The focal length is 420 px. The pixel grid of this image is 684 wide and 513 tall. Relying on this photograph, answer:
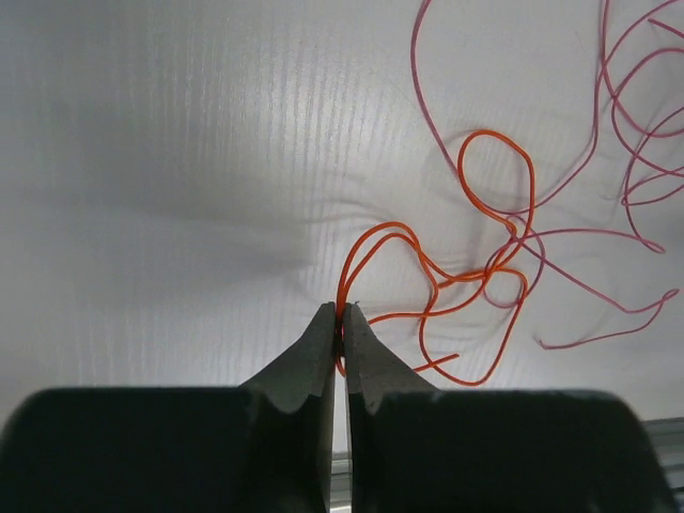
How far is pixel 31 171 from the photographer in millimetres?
131

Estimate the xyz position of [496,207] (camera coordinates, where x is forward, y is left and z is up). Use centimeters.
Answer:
(18.9, -6.9, 2.5)

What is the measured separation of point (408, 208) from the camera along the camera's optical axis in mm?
176

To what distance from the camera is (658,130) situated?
0.659ft

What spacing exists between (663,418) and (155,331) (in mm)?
358

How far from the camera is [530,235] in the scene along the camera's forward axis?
0.660 feet

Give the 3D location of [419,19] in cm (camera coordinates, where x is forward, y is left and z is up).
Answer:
(14.8, -2.7, 8.6)

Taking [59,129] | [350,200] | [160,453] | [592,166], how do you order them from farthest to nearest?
[592,166]
[350,200]
[59,129]
[160,453]

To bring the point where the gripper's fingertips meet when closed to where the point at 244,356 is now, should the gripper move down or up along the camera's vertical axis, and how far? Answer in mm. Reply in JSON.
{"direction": "down", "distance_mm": 23}

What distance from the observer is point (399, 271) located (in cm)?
18.7

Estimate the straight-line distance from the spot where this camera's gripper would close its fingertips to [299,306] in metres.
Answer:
0.034

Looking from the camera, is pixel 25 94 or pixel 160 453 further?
pixel 25 94

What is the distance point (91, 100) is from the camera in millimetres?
128

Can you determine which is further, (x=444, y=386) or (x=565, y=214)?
(x=444, y=386)

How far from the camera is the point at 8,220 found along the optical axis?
5.26 inches

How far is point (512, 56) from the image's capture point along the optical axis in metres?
0.164

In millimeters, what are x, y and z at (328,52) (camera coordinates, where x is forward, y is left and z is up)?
(144, 6, 72)

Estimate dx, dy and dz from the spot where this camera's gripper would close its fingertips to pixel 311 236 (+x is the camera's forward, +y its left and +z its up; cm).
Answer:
(1.8, 1.1, 2.8)

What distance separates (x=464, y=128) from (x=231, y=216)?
0.099 meters

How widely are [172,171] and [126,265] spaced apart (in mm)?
38

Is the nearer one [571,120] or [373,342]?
[373,342]

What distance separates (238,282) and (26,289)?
2.83 inches

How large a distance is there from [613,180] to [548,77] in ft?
0.223

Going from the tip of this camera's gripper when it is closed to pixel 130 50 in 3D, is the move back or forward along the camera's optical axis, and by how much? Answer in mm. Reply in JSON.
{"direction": "back", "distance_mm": 23}

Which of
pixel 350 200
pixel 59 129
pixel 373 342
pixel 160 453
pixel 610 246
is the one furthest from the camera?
pixel 610 246

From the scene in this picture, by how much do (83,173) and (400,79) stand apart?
11.4 centimetres

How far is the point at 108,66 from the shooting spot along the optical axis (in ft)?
0.414
